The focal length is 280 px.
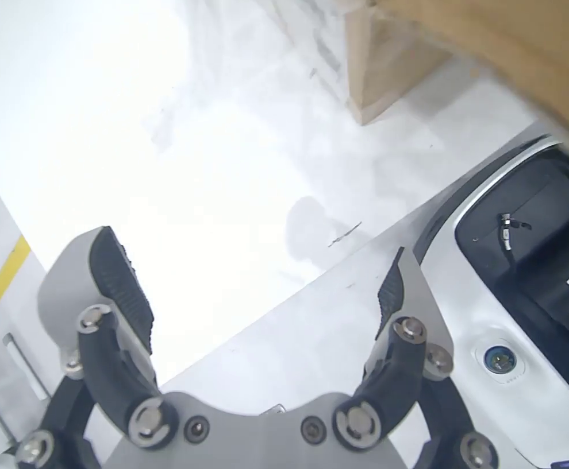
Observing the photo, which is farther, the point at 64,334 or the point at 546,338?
the point at 546,338

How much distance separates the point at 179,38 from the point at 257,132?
0.133m

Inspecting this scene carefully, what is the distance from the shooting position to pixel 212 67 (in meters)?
0.264

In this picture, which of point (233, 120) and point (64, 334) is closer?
point (64, 334)

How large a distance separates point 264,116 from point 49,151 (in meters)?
0.304

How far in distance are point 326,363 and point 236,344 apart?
0.323 meters

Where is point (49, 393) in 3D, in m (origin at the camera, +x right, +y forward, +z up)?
(-1.262, 1.296, -0.863)

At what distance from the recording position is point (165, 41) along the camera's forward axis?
0.272 meters

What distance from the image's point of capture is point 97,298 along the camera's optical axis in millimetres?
83

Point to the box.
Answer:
(498, 15)

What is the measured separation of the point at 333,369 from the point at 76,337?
93.7cm

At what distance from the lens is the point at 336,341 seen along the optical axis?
0.882 m

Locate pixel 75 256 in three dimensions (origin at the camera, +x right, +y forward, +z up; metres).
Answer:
(-0.071, 0.085, -0.008)

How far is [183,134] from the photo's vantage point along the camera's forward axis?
280 millimetres

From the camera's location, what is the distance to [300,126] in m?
0.252

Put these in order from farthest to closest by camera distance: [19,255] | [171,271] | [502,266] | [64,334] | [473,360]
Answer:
[19,255]
[502,266]
[473,360]
[171,271]
[64,334]

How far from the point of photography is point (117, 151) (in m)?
0.303

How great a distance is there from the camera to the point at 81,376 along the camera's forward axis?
2.88 inches
